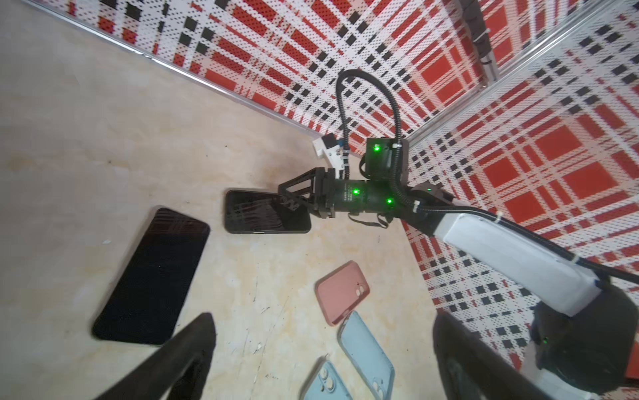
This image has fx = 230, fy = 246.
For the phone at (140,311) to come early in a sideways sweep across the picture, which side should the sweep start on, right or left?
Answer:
left
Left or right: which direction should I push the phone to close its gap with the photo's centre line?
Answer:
right
